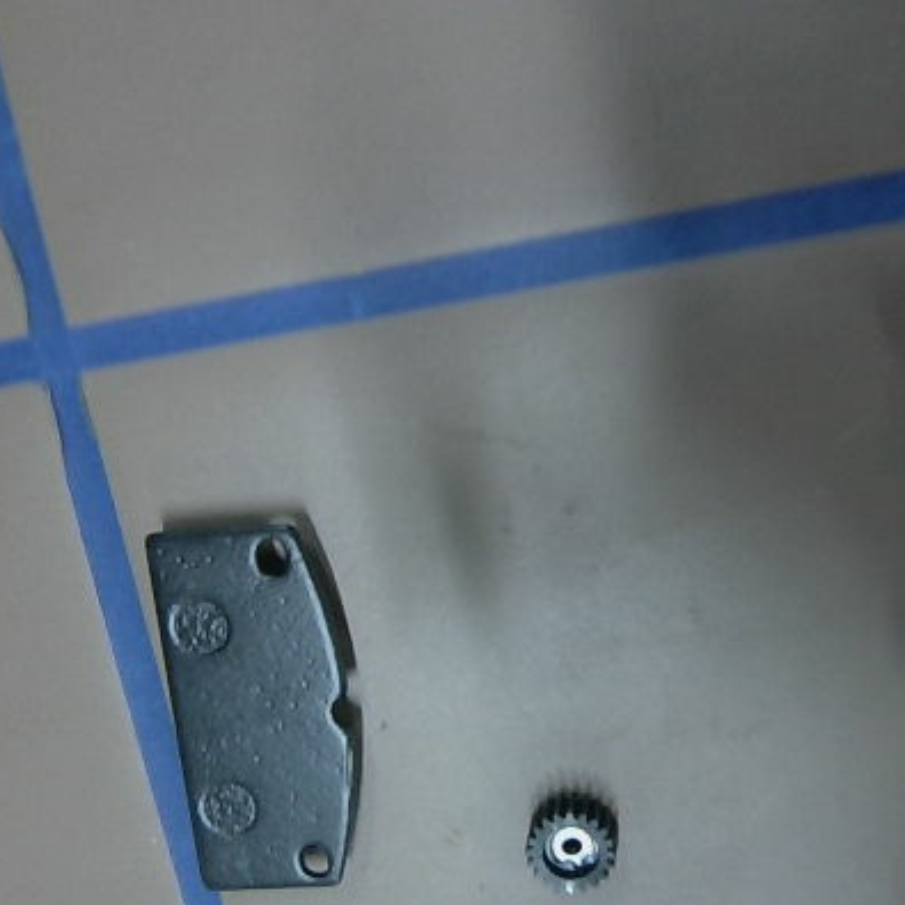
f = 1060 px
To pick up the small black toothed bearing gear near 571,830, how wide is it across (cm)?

2.1

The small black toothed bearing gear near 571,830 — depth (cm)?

24.9

